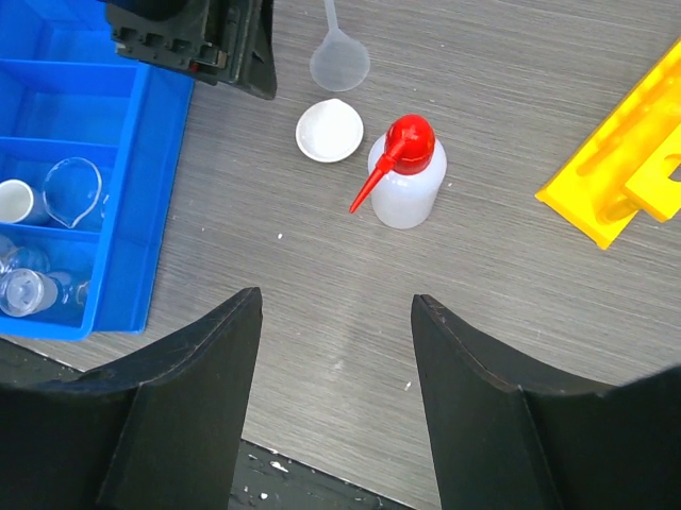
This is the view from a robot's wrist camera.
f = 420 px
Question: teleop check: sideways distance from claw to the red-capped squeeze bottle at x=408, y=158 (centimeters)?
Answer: Right 4.5 centimeters.

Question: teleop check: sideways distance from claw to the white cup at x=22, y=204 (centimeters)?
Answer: Left 31.1 centimeters.

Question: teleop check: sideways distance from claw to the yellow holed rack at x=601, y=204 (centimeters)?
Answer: Right 23.5 centimeters.

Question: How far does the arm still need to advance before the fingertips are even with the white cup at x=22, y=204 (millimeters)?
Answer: Approximately 213 millimeters.

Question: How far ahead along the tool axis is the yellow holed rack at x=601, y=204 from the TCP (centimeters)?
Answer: Approximately 19.1 centimeters.

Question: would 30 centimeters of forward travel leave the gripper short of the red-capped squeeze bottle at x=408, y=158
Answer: No.

